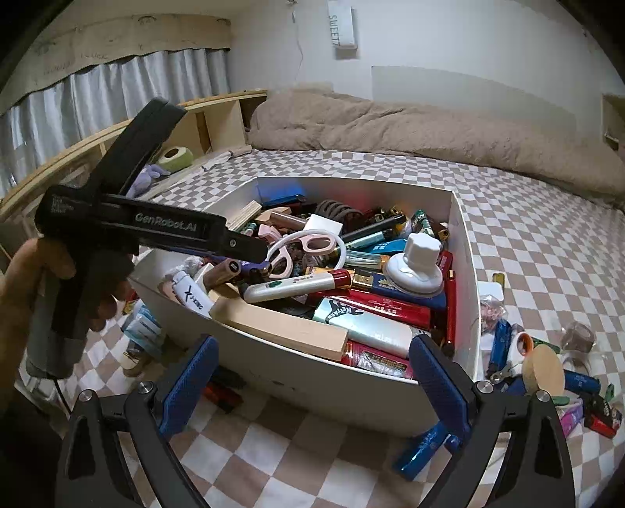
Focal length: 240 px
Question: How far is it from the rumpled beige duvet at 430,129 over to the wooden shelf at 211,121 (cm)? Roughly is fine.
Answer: 106 cm

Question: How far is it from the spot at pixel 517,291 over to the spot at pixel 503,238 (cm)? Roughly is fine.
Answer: 15 cm

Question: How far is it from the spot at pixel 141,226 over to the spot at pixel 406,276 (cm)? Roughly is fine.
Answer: 18 cm

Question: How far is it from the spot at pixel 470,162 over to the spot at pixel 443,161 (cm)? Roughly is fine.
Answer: 11 cm

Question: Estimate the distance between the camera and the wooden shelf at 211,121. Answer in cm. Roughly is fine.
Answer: 101 cm

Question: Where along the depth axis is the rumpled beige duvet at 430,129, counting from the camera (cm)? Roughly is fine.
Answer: 75 cm

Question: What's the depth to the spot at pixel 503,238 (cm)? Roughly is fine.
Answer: 36 cm

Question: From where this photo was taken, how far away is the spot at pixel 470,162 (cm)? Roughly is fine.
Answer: 70 cm

